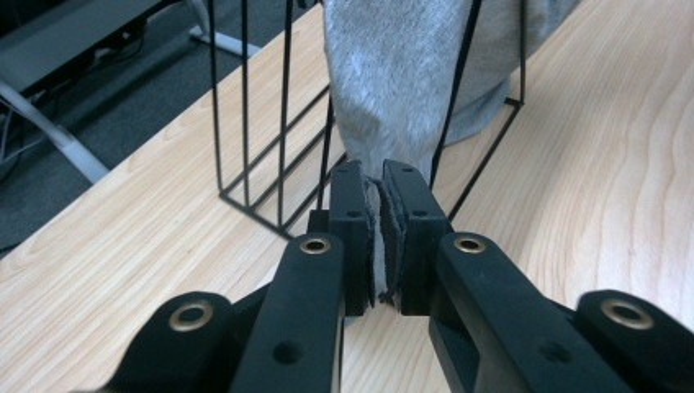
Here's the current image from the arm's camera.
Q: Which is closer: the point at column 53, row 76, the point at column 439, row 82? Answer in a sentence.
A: That would be the point at column 439, row 82.
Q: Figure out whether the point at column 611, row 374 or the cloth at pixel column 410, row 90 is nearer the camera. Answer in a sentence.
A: The closer one is the point at column 611, row 374.
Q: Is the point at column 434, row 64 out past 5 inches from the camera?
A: Yes
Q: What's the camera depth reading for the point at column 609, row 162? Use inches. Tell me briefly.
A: Roughly 9.6 inches from the viewpoint.
